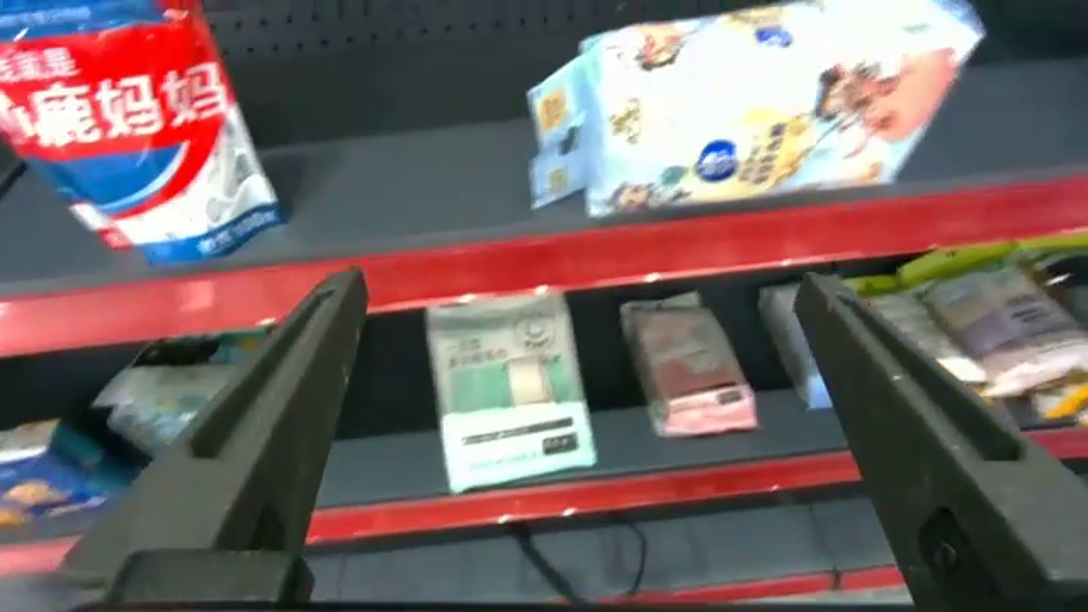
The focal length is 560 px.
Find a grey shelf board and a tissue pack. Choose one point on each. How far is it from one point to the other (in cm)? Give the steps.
Grey shelf board: pixel (425, 187), depth ~ 40.8 cm
Tissue pack: pixel (776, 99), depth ~ 29.7 cm
Offset across the image ~ 21.1 cm
Depth offset = 40.8 - 29.7 = 11.1 cm
Straight-line distance = sqrt(offset across the image**2 + depth offset**2) = sqrt(21.1**2 + 11.1**2) = 23.8 cm
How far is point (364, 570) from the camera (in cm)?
102.6
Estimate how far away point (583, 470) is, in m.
0.69
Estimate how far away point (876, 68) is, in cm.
29.5
